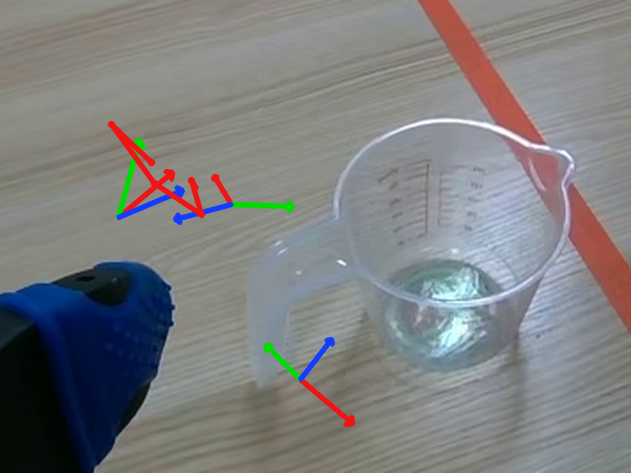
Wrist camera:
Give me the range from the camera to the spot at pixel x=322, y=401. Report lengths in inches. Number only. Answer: 13
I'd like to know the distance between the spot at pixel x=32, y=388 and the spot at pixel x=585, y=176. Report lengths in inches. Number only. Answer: 14
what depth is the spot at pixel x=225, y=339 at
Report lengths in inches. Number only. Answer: 14
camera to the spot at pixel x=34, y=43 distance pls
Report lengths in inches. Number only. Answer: 20
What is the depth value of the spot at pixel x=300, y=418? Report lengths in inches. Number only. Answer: 13
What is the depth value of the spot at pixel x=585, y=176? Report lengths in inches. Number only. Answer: 15
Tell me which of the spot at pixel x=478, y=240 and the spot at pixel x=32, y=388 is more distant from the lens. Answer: spot at pixel x=478, y=240
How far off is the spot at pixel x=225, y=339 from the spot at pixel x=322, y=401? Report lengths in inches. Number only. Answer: 2
